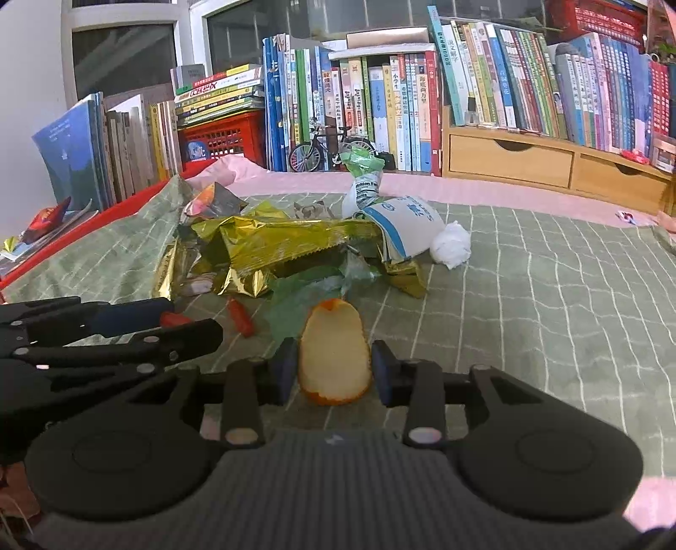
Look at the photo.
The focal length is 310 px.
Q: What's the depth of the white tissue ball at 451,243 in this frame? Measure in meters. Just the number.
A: 0.247
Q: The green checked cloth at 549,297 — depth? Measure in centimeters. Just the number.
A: 21.0
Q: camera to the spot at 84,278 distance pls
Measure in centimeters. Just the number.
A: 29.6
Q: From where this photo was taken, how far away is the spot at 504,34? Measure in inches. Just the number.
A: 15.6
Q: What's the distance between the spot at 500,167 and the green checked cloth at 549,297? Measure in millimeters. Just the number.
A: 353
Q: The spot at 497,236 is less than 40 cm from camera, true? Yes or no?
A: yes
